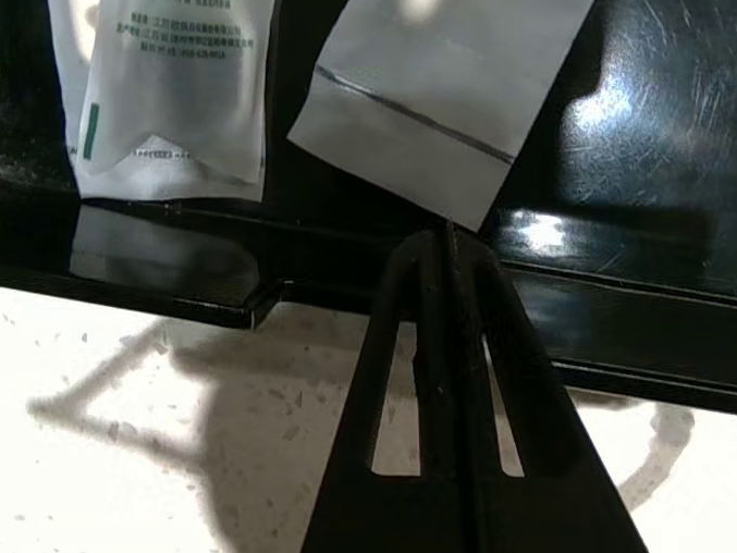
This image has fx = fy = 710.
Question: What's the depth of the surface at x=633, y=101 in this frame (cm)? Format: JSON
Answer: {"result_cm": 13.6}

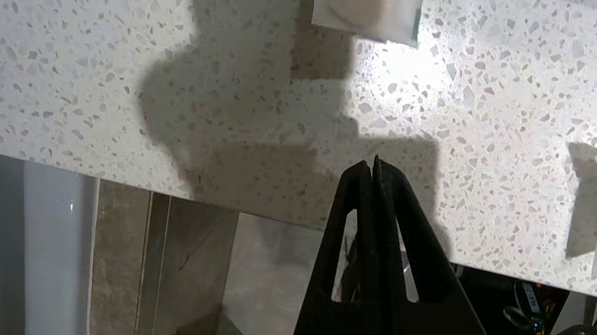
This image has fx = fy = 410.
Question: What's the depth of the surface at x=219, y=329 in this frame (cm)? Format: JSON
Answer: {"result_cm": 129.1}

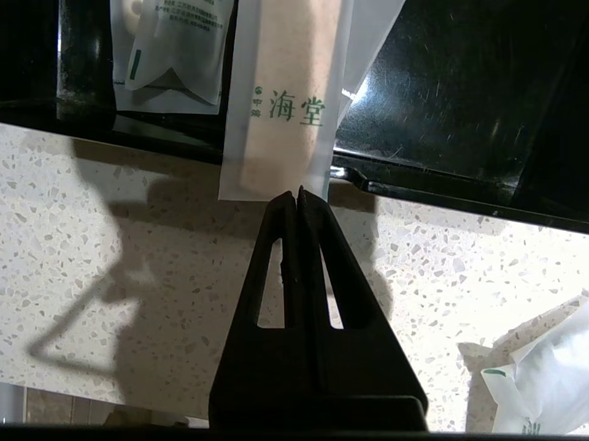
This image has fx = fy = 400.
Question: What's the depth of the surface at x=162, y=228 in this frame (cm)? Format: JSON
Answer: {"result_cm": 17.9}

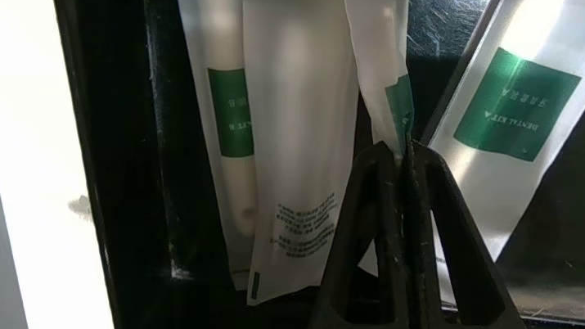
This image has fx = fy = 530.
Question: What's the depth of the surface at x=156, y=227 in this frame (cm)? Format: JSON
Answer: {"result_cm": 18.7}

